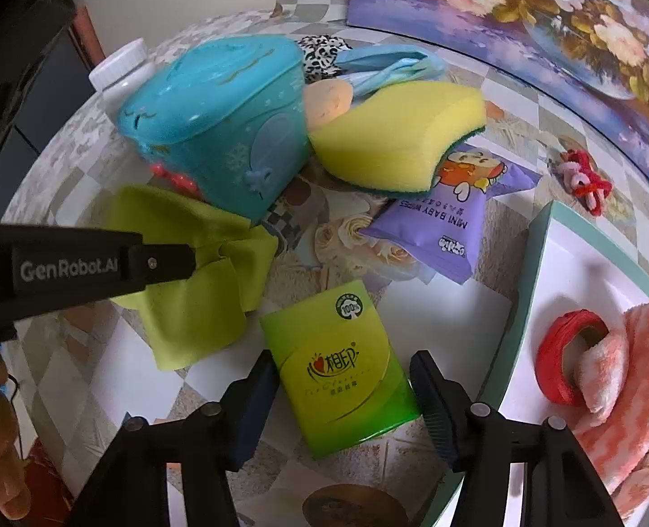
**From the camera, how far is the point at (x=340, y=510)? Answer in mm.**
92 millimetres

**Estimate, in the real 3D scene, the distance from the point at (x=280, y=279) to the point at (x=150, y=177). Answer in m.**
0.153 metres

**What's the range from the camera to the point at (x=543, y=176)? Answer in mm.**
157 millimetres

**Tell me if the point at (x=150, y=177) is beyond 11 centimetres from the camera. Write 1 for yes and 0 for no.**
1

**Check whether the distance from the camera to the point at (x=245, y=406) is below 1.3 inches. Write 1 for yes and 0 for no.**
0

